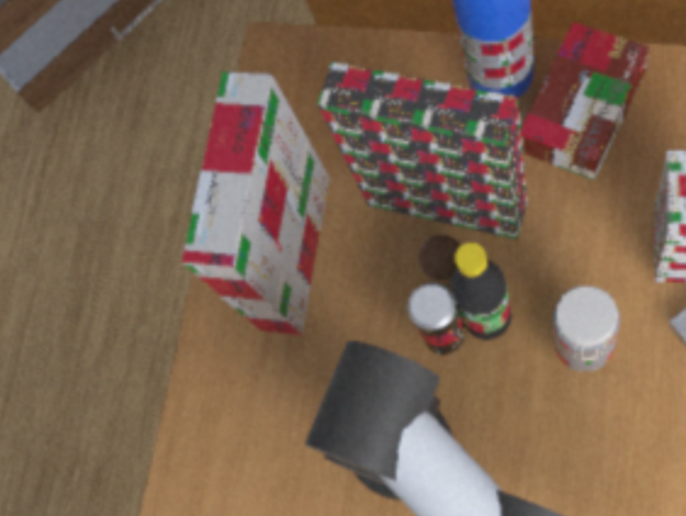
### Given the point at (212, 1) and the jar at (585, 327), return the one farther from the camera. Tell me briefly.
The point at (212, 1).

### The jar at (585, 327) to the point at (504, 329), how far? In m, please. Tell me briefly.
~0.156 metres

### Tell me the distance from the viewpoint to the point at (633, 198). In m, please. Tell me briefly.
The camera is 1.241 metres from the point at (633, 198).

### When you look at this picture and think about how far things are from the camera, which would you say is nearer, the point at (504, 329) or the point at (388, 125)? Tell me briefly.
The closer one is the point at (388, 125).

### Compute the depth of the point at (436, 320) in camera coordinates. In m, please. Tell me briefly.
Depth: 1.105 metres.

